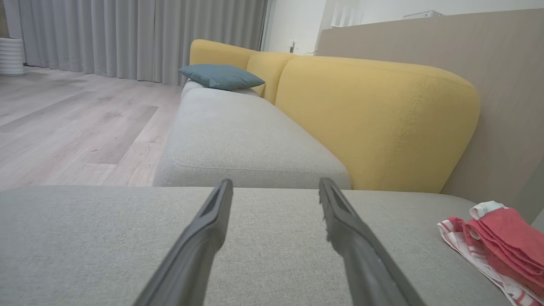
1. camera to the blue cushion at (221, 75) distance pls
roughly 157.1 cm
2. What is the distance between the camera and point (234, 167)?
roughly 56.1 cm
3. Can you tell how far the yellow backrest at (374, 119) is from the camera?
roughly 68.0 cm
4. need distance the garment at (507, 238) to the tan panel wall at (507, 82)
roughly 59.8 cm
